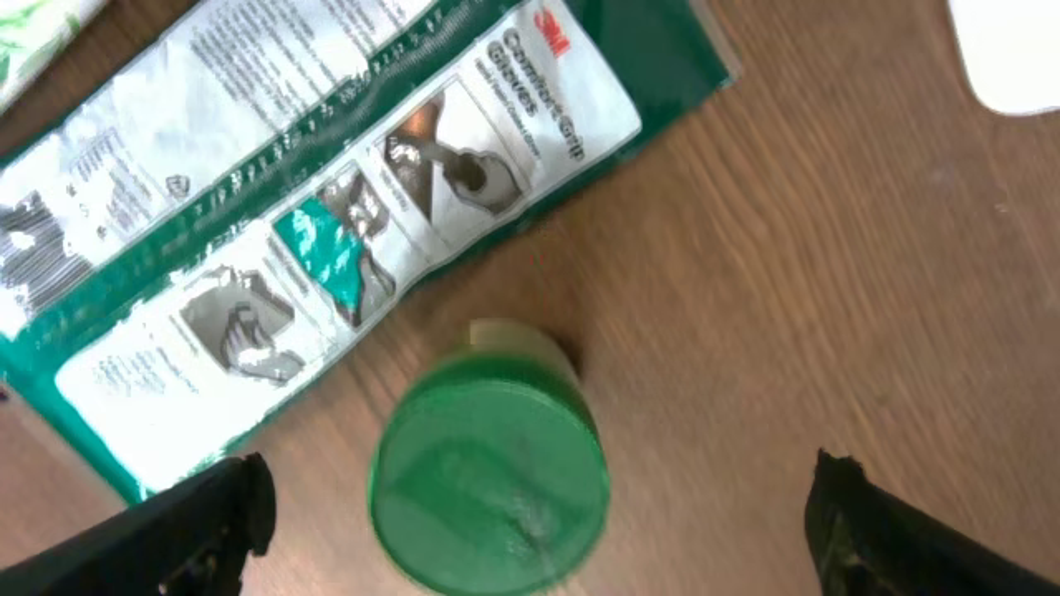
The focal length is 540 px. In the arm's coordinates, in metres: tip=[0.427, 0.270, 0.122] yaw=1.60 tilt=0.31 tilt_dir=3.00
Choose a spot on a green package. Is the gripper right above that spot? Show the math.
Green package: pixel (328, 139)
Going straight down, the gripper lands at: (516, 411)
Gap right in the image ≈ -0.067 m
Gap up in the image ≈ 0.078 m
Image right, in the arm's axes = (cos(yaw), sin(yaw)) = (cos(1.60), sin(1.60)) = (-0.029, 1.000)
Image up, in the arm's axes = (-sin(yaw), cos(yaw)) = (-1.000, -0.029)
Move = gap right × image right + gap up × image up = -0.067 × (-0.029, 1.000) + 0.078 × (-1.000, -0.029) = (-0.076, -0.069) m
Goal = tip + move = (0.427, 0.270) + (-0.076, -0.069) = (0.351, 0.201) m
Length of the move = √((-0.076)² + (-0.069)²) = 0.103 m
Lined up (within 0.02 m)? 0.103 ≥ 0.02, so no
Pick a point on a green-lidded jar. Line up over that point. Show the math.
Green-lidded jar: pixel (487, 485)
Going straight down, the gripper lands at: (516, 411)
Gap right in the image ≈ -0.008 m
Gap up in the image ≈ -0.021 m
Image right, in the arm's axes = (cos(yaw), sin(yaw)) = (cos(1.60), sin(1.60)) = (-0.029, 1.000)
Image up, in the arm's axes = (-sin(yaw), cos(yaw)) = (-1.000, -0.029)
Move = gap right × image right + gap up × image up = -0.008 × (-0.029, 1.000) + (-0.021) × (-1.000, -0.029) = (0.021, -0.007) m
Goal = tip + move = (0.427, 0.270) + (0.021, -0.007) = (0.448, 0.263) m
Length of the move = √(0.021² + (-0.007)²) = 0.022 m
Lined up already (within 0.02 m)? 0.022 ≥ 0.02, so no
